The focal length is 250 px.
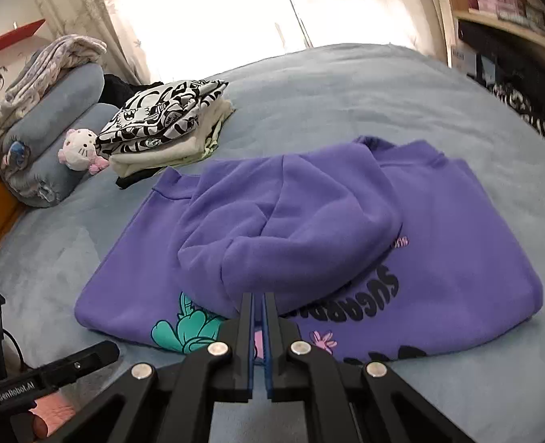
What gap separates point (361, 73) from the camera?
0.631 meters

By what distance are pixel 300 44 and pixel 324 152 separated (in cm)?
118.9

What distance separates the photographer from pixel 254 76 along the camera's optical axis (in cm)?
84.2

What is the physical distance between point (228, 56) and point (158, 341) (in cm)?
143.5

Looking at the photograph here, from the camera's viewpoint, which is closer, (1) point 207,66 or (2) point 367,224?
(2) point 367,224

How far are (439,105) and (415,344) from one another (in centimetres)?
53.7

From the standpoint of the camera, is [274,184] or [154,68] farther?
[154,68]

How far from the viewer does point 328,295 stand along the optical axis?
199 millimetres

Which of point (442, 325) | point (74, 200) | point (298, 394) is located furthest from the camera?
point (74, 200)

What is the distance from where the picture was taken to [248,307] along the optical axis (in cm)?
10.6

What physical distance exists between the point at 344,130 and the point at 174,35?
1296 millimetres

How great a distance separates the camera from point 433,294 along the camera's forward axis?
0.173 meters

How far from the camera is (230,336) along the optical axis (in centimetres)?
8.6

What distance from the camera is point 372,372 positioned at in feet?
0.204

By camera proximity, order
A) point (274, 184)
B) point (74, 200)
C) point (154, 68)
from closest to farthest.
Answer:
point (274, 184)
point (74, 200)
point (154, 68)

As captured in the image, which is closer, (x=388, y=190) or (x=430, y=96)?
(x=388, y=190)

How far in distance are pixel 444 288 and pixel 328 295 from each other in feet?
0.354

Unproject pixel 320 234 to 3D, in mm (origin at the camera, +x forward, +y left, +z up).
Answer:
(172, -34, -9)

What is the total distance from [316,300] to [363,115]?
1.348ft

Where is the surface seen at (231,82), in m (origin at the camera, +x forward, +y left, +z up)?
(0.891, 0.159, 0.578)

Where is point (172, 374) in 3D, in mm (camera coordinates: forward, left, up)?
(63, 32, -49)

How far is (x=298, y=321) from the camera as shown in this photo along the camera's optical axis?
0.188 metres

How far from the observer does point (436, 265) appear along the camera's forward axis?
0.193 m
